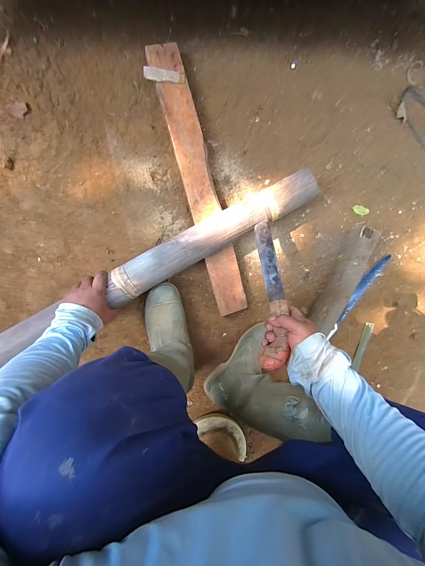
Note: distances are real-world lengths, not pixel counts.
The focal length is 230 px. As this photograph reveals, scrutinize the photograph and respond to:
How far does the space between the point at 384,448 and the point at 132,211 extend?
0.67 meters

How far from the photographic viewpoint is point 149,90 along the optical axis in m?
0.62

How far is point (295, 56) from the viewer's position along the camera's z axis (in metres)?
0.68

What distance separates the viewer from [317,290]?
71.3 cm

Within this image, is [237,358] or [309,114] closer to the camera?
[237,358]

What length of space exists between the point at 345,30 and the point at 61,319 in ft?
3.79

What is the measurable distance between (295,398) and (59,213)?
705 mm

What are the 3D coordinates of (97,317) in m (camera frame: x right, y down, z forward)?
(-0.247, 0.074, 0.487)

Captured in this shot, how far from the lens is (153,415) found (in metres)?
0.24

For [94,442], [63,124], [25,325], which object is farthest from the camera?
[63,124]

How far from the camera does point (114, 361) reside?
0.958ft

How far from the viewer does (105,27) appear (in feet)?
1.95

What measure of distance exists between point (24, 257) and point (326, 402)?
0.73 m

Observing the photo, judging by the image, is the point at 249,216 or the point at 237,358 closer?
the point at 249,216

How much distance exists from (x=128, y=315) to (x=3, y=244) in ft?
1.14

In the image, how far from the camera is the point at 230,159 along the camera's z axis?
0.66 m

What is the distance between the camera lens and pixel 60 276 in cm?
58.8

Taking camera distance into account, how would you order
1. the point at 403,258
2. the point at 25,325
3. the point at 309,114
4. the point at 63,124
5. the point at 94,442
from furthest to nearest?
1. the point at 403,258
2. the point at 309,114
3. the point at 63,124
4. the point at 25,325
5. the point at 94,442

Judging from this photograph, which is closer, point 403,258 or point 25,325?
point 25,325

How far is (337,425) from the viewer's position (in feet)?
1.09

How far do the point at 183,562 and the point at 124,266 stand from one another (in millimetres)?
480

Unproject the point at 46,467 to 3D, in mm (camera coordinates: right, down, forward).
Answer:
(-125, 139, 171)

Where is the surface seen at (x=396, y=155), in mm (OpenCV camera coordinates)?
(615, -428, 758)
